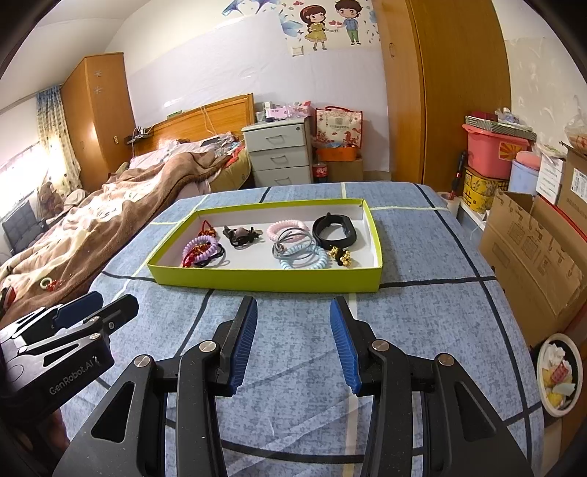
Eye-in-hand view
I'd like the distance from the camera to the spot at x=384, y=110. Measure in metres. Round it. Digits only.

1.40

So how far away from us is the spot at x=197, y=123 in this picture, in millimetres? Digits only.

1621

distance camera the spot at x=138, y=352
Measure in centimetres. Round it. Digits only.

18

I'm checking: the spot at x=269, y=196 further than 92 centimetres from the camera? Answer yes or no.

No

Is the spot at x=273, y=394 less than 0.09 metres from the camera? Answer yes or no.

No

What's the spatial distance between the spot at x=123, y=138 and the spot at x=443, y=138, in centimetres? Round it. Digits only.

268

